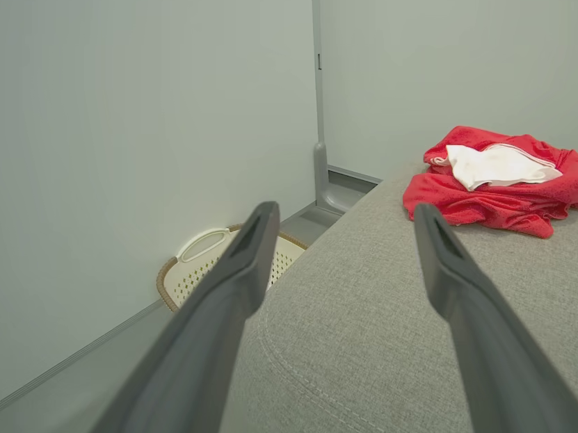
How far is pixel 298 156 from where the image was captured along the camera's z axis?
82.2cm

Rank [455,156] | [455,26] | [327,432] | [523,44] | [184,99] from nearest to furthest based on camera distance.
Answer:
[327,432] < [455,156] < [184,99] < [523,44] < [455,26]

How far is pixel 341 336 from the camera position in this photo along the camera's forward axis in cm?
26.7

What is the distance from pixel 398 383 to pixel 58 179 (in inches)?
19.39

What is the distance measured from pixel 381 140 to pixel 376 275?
744mm

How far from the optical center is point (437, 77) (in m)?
0.781

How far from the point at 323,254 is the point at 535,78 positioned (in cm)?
67.1

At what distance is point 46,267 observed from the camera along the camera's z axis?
0.522 meters

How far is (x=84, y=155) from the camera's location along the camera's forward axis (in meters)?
0.504

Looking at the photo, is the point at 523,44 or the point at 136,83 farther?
the point at 523,44

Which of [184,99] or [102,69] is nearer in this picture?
[102,69]

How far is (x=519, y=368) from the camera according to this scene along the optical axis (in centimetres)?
5.4

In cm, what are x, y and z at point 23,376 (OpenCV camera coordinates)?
(-39.1, 23.6, 55.0)

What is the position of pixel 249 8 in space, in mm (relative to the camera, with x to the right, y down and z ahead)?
(-72, -374, 598)

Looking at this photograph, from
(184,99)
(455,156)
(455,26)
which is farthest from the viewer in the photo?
(455,26)

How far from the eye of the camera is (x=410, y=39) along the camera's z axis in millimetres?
784

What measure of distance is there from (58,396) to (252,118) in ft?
1.857

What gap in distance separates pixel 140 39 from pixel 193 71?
91 mm

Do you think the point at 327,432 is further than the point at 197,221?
No

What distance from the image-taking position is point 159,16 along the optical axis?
50.3 cm

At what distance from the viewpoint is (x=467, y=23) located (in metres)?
0.685

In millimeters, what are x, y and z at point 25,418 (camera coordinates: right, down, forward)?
(-385, 296, 545)

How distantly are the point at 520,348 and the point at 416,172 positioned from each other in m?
0.455
